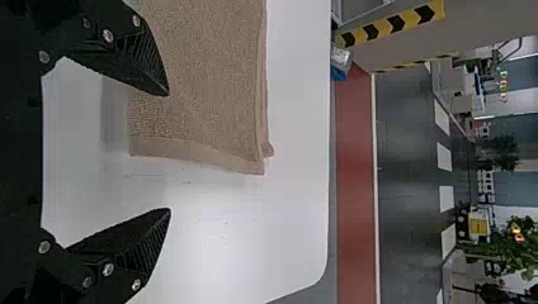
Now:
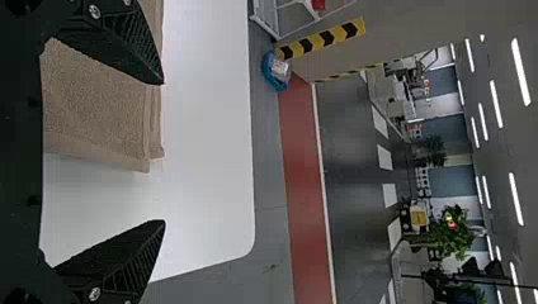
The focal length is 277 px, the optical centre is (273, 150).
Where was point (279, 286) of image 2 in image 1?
[323, 285]
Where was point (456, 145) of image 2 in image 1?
[530, 147]
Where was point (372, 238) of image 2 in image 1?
[422, 242]
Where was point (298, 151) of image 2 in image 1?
[352, 145]
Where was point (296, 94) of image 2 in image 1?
[354, 85]
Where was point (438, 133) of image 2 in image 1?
[511, 133]
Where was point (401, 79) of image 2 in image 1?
[472, 70]
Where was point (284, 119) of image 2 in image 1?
[340, 111]
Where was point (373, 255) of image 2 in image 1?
[423, 260]
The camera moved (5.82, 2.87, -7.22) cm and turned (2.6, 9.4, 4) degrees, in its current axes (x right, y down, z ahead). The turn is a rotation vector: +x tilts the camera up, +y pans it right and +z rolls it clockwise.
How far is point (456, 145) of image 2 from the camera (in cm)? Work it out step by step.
Match in image 1: (530, 147)
Lens distortion: small
Without the rotation = (530, 147) rotated by (-2.6, -9.4, -4) degrees = (456, 145)
Parallax in x = 456 - 456 = 0 px, too small to triangulate
Depth ≈ 1255.5 cm
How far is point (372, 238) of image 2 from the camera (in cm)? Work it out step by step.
Match in image 1: (422, 242)
Lens distortion: small
Without the rotation = (422, 242) rotated by (-2.6, -9.4, -4) degrees = (375, 240)
Parallax in x = 375 - 372 = 3 px, too small to triangulate
Depth ≈ 467.4 cm
